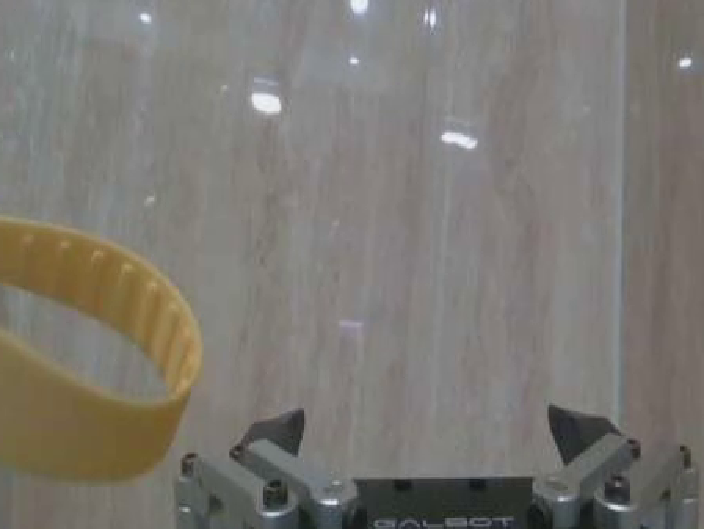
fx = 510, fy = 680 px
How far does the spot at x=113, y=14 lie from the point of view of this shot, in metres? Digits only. 0.535
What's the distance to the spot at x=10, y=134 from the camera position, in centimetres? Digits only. 51.7
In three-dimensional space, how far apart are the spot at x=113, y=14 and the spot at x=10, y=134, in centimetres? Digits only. 12.8
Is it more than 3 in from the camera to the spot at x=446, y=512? yes
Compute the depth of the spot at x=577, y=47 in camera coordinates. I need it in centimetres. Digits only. 55.7
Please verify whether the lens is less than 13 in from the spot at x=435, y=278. no
